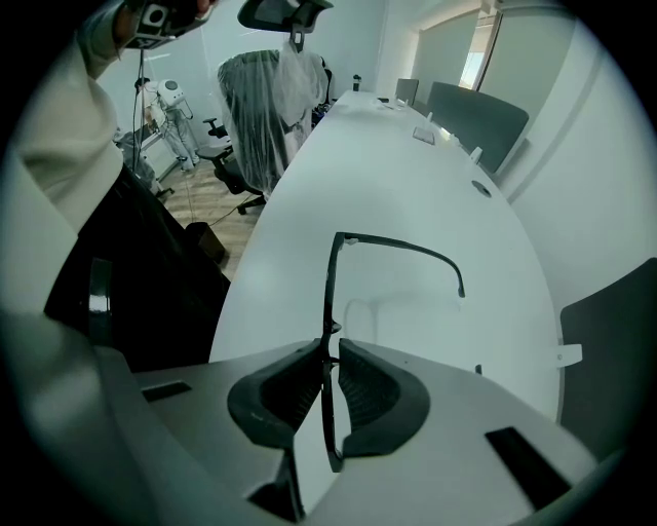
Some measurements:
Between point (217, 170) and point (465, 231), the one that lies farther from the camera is point (217, 170).
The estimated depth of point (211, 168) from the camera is 163.7cm.
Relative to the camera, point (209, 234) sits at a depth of 83.6cm.
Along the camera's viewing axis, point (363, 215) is 21.8cm out.
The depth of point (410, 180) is 27.0cm.
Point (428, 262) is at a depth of 18.4cm.
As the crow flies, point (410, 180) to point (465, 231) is 14.5cm.
